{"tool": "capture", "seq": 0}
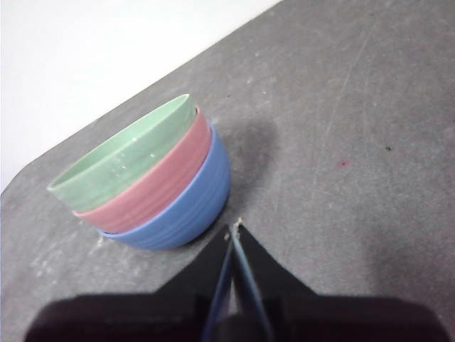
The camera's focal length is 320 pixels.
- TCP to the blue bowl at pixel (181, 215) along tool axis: 12cm
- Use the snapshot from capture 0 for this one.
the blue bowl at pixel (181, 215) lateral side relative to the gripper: Left
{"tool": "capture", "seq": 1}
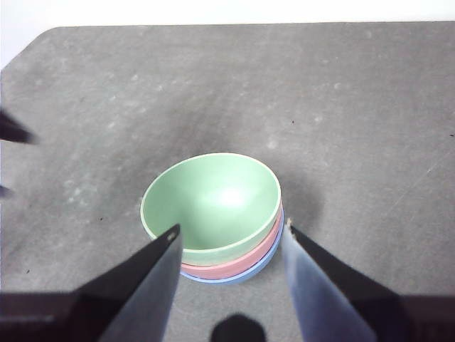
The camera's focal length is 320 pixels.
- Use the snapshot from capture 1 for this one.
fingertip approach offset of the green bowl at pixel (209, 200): 27cm
